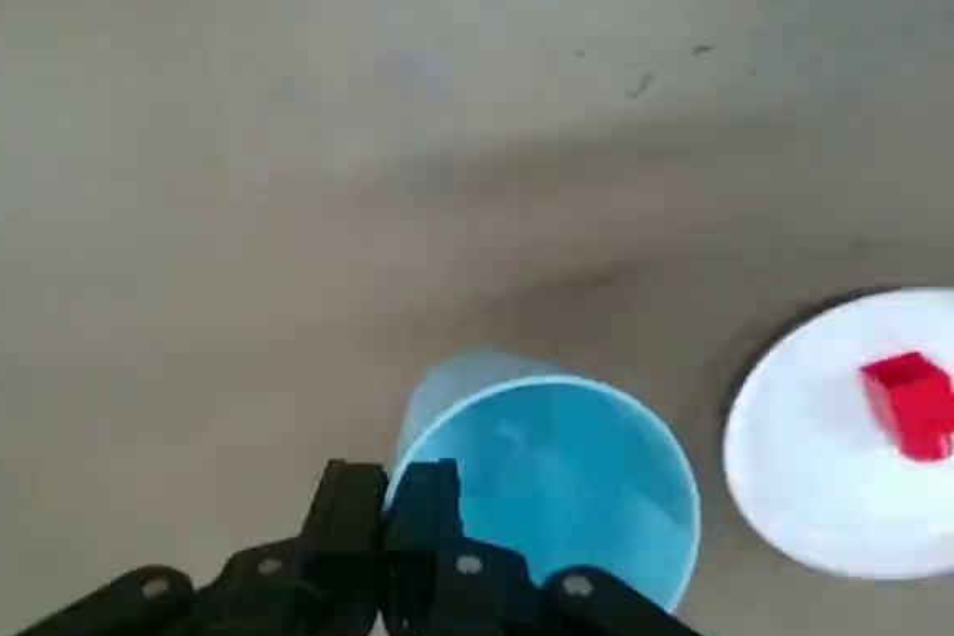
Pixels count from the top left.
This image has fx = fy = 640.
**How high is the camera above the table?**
14.5 inches.

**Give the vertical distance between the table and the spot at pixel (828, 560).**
0.6 inches.

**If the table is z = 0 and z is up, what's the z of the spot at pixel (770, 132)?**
0.0 inches.

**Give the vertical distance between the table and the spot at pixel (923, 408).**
1.2 inches.

